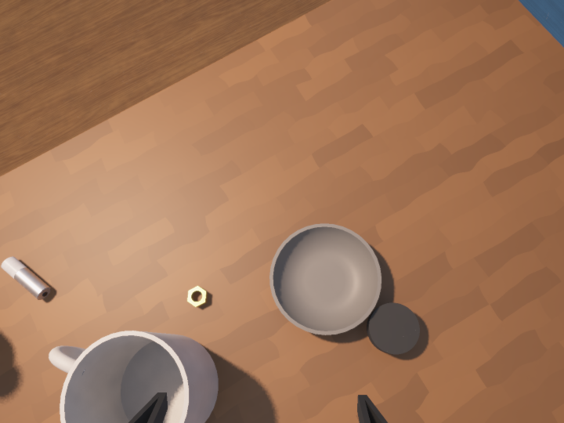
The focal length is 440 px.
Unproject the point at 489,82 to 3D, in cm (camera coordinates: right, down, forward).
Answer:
(20.9, -13.0, 44.5)

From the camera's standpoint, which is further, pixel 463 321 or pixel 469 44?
pixel 469 44

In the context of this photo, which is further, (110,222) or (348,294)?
(110,222)

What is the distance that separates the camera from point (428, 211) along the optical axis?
16.15 inches

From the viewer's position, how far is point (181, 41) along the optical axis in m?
1.40

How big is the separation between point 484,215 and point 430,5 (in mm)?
239

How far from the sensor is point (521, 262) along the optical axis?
39.1 centimetres

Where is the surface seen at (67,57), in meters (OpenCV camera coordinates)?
(-0.687, -0.494, 1.410)

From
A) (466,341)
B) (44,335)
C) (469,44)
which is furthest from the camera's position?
(469,44)

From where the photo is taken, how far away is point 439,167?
42.2cm

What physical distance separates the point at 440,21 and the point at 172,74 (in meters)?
1.05

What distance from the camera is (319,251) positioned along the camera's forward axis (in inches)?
15.80

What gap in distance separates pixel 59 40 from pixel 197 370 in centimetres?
145.7

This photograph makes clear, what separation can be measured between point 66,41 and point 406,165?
1393mm

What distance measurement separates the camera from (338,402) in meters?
0.37

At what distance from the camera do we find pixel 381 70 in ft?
1.50

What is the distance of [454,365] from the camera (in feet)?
1.21
